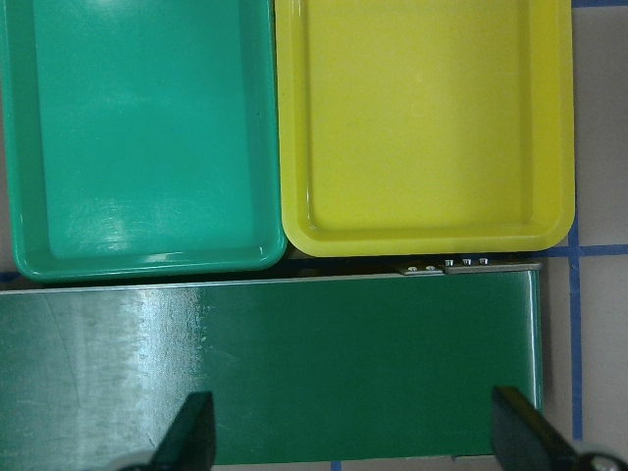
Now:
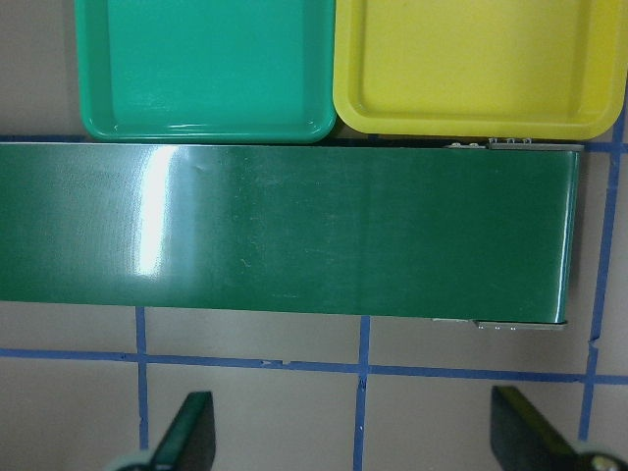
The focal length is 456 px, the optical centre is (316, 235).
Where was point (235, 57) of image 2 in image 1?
[178, 184]
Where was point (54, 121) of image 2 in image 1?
out of view
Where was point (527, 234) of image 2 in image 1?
[495, 359]
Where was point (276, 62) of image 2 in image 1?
[222, 187]
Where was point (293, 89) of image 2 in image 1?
[242, 213]
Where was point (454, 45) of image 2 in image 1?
[402, 162]
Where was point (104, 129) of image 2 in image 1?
[40, 267]
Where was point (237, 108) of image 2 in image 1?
[184, 235]
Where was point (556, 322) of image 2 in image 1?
hidden
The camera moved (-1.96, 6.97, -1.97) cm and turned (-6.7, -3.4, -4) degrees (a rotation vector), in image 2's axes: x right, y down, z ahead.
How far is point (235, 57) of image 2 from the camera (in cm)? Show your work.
In image 1: (178, 184)
Lens distortion: small
Corrected for the turn = (178, 184) rotated by (6.7, 3.4, 4) degrees = (210, 122)
Disparity in y = 122 - 57 = 65 px
Pixels from centre = 122 - 235 = -113 px
Depth = (focal length * move down - pixels from centre * move ahead) / disparity = (456 * 6.97 - (-113) * (-1.97)) / 65 = (3178.32 - 222.61) / 65 = 2955.71 / 65 = 45.5 cm
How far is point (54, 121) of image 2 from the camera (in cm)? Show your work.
In image 1: out of view, so can't triangulate
Depth by eye ≈ 48.1 cm
